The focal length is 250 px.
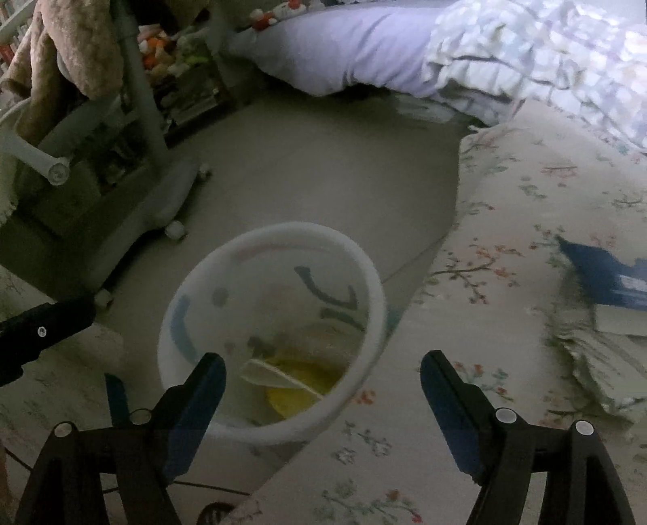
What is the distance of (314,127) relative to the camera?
0.95 m

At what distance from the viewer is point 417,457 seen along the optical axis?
0.12 metres

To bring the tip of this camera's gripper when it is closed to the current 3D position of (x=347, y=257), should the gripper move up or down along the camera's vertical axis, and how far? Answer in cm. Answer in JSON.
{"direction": "up", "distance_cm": 4.7}

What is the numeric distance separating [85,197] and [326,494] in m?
1.29

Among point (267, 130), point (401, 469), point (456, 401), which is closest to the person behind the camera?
point (456, 401)

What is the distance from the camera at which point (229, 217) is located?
752 millimetres

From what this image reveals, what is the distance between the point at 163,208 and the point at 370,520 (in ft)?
2.72

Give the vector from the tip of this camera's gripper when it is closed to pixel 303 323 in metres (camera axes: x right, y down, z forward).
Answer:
(-0.027, 0.027, 0.222)

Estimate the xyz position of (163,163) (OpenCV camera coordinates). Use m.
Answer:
(-0.489, -0.326, 0.742)

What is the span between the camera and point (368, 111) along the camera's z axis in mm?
946

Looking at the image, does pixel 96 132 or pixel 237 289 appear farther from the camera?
pixel 96 132

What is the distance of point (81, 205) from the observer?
2.791 ft

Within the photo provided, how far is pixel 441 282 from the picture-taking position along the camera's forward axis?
0.17m

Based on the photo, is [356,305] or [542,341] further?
[356,305]

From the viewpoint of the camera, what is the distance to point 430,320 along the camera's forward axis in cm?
15.8

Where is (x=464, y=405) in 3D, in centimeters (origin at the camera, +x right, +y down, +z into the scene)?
(3.9, 3.8, 6.9)

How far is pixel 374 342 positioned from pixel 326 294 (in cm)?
14.9

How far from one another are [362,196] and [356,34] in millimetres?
426

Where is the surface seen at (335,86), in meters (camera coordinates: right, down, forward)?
(0.030, -0.557, 0.753)

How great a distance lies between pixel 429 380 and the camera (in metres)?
0.09

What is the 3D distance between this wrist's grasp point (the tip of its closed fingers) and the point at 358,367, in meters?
0.04

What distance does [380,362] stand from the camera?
152 mm

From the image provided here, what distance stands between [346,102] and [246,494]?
4.116 feet

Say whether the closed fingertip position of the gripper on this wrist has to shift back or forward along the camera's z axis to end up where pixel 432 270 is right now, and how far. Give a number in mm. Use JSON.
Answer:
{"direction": "forward", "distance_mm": 54}

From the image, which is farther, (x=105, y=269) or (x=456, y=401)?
(x=105, y=269)

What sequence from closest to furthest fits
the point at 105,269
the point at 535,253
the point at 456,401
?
1. the point at 456,401
2. the point at 535,253
3. the point at 105,269
